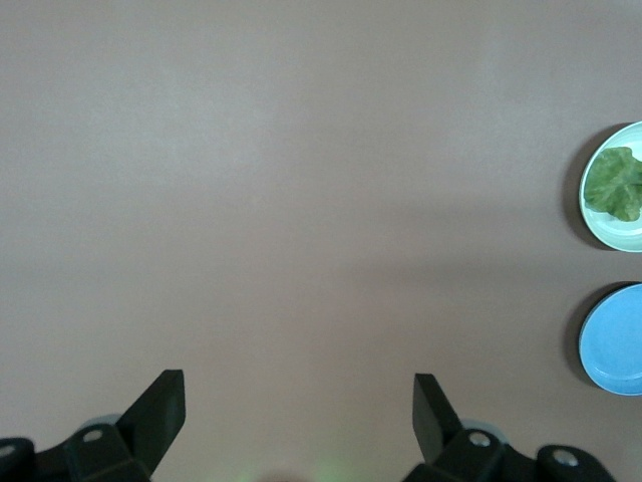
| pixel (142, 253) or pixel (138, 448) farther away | pixel (142, 253) |
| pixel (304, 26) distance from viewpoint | 21.8 inches |
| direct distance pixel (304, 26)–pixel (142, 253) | 16.6 inches |
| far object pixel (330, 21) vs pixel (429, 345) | pixel (429, 345) |
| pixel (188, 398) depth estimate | 26.2 inches |
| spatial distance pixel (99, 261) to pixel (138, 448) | 23.1 inches |
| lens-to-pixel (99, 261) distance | 24.3 inches |
